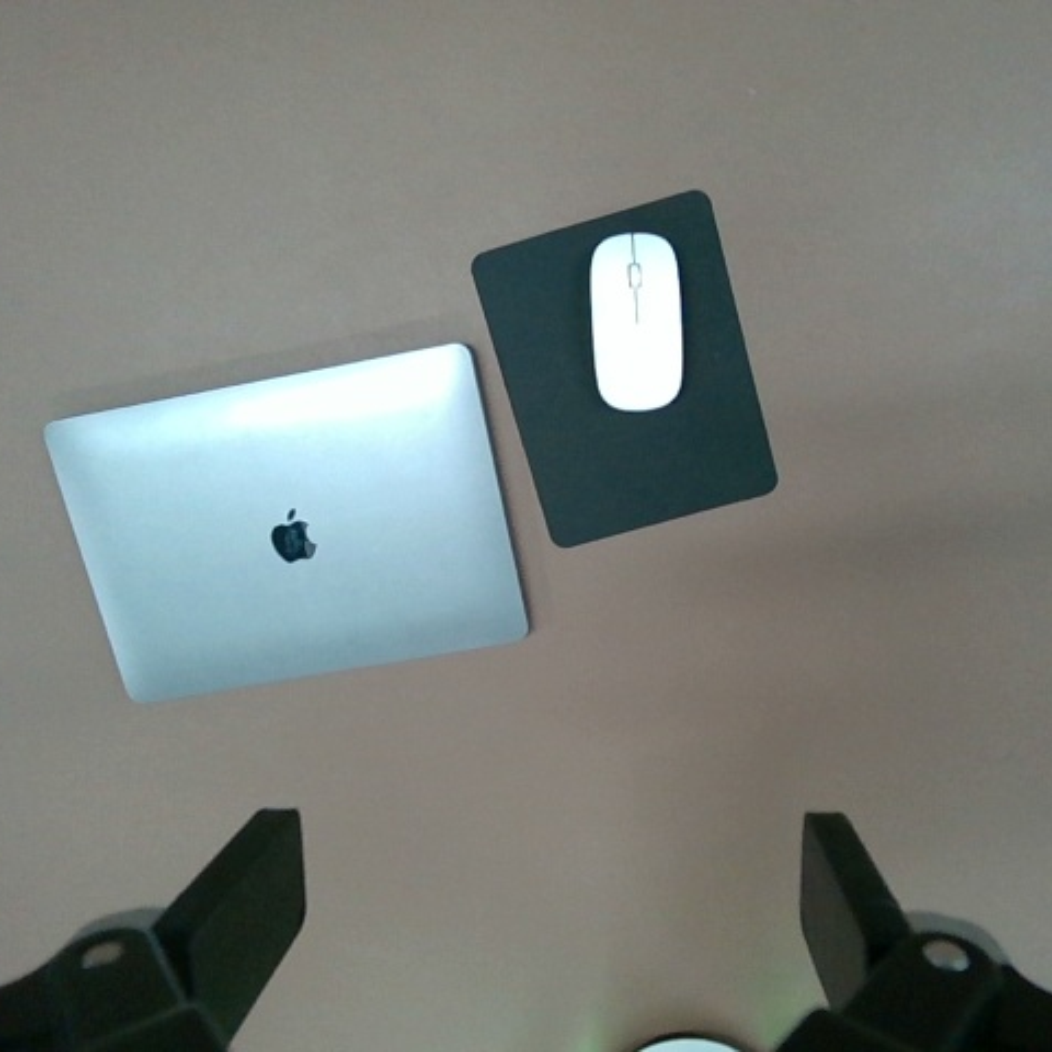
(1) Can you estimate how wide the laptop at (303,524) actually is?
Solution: 213 millimeters.
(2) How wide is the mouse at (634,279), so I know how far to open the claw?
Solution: 57 millimeters.
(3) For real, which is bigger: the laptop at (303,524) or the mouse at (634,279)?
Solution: The laptop.
